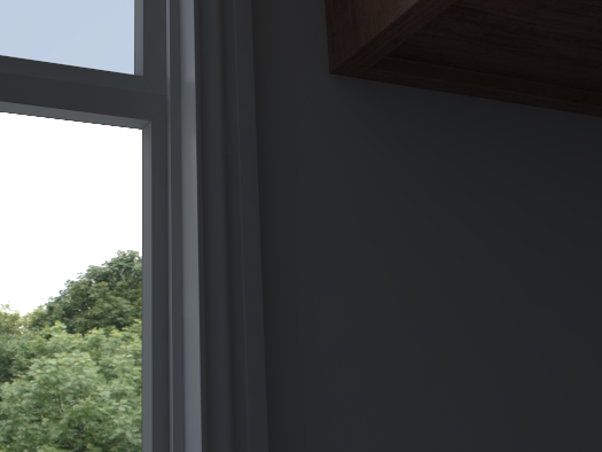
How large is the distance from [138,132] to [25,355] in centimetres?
359

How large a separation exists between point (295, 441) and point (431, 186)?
14.2 inches

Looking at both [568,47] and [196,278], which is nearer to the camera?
[196,278]

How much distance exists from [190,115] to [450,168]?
1.14ft

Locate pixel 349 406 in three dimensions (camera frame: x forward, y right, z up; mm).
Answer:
(1116, 52, -194)

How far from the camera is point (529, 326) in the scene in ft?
4.12

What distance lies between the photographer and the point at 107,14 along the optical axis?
9.76 ft

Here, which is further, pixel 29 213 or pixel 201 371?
pixel 29 213

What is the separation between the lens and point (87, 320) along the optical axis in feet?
44.6

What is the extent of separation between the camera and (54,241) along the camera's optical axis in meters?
13.9

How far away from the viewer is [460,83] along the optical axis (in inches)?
50.1

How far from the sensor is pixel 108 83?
1.16 metres

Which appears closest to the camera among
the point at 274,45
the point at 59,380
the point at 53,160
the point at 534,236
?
the point at 274,45

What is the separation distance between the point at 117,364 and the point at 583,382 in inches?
496

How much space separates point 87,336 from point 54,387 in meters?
0.78

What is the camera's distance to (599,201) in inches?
53.8

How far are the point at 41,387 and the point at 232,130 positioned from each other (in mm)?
12646

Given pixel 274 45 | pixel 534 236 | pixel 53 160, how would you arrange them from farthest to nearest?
pixel 53 160 → pixel 534 236 → pixel 274 45

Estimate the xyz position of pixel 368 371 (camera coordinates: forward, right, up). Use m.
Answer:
(1.14, 0.07, -0.16)

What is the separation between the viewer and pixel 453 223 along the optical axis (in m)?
1.25

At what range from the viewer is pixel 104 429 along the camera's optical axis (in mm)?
13105

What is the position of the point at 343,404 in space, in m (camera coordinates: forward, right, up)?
(1.11, 0.05, -0.19)

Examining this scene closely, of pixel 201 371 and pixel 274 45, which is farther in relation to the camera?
pixel 274 45
